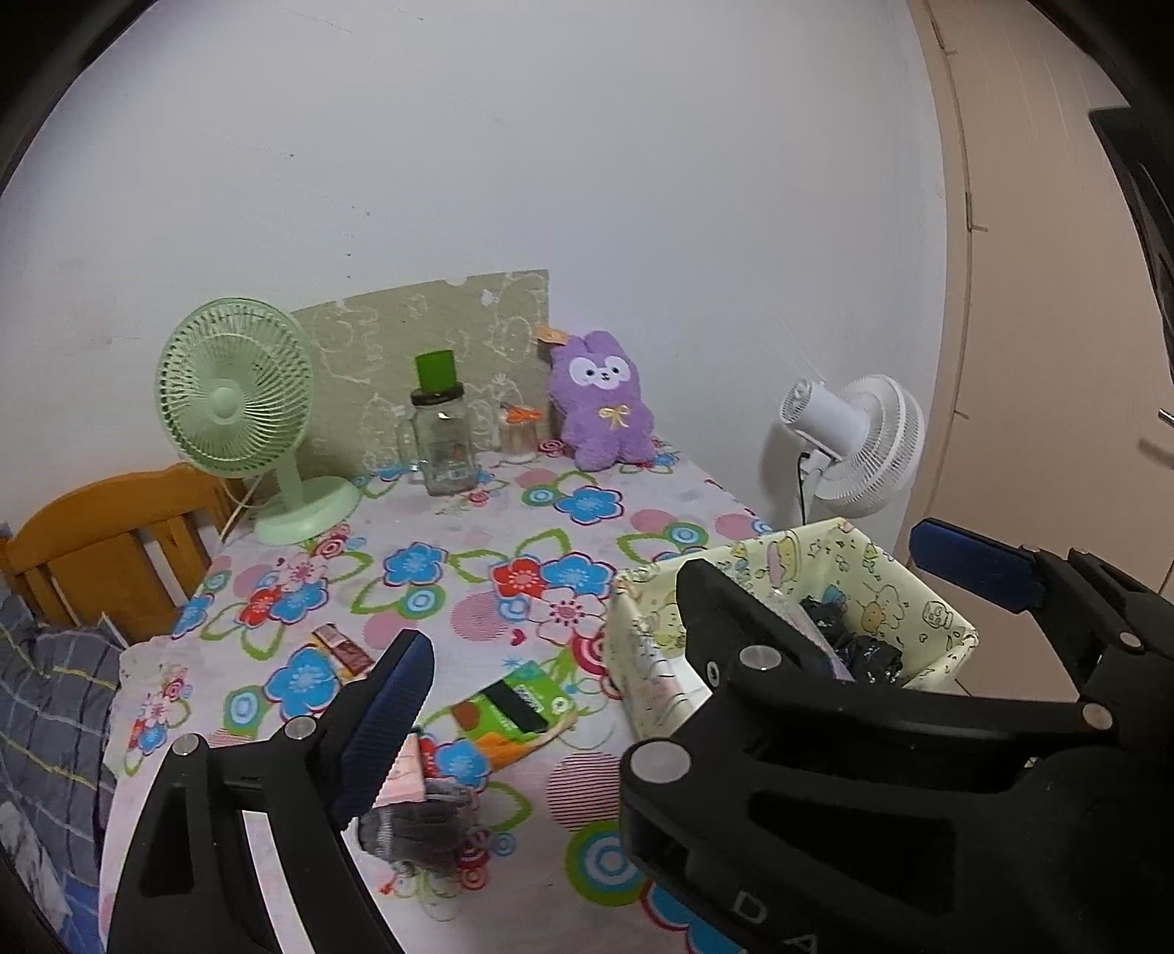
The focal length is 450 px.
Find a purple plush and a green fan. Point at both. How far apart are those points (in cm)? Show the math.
Purple plush: pixel (593, 376), depth ≈ 62.4 cm
Green fan: pixel (234, 379), depth ≈ 34.9 cm
Gap in the image plane ≈ 38.1 cm
Depth gap = 62.4 − 34.9 = 27.5 cm
Straight-line distance = √(gap in the image plane² + depth gap²) = √(38.1² + 27.5²) = 47.0 cm
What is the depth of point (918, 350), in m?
0.918
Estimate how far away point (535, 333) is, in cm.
66.0
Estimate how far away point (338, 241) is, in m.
0.491
